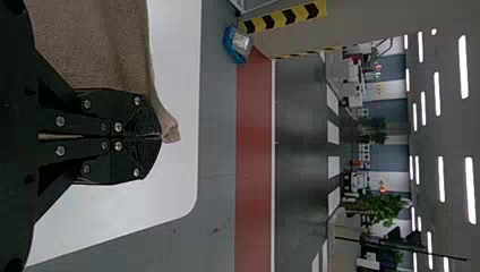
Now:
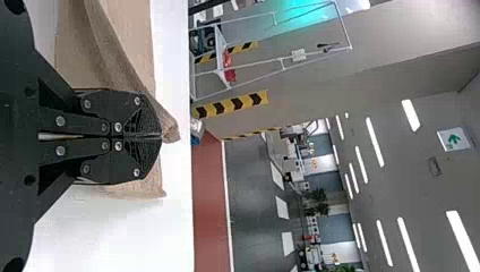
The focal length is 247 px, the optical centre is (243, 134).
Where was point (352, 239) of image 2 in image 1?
[405, 170]
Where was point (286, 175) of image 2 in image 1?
[344, 99]
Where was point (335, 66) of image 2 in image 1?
out of view
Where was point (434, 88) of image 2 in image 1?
out of view
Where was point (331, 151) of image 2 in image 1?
[402, 76]
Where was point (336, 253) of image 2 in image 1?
[384, 181]
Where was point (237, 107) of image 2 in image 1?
[289, 20]
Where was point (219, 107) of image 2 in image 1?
[268, 20]
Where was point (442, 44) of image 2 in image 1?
out of view
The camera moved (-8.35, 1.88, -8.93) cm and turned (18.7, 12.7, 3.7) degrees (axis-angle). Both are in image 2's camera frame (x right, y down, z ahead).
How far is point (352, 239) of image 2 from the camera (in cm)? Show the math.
In image 1: (405, 170)
Lens distortion: small
With the camera's turn undone = (405, 170) rotated by (-18.7, -12.7, -3.7) degrees = (351, 241)
Parallax in y = 241 − 239 = 2 px, too small to triangulate
Depth by eye ≈ 1285.7 cm
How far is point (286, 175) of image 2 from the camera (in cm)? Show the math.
In image 1: (344, 99)
Lens distortion: small
With the camera's turn undone = (344, 99) rotated by (-18.7, -12.7, -3.7) degrees = (285, 176)
Parallax in x = 285 − 286 = -1 px, too small to triangulate
Depth by eye ≈ 885.1 cm
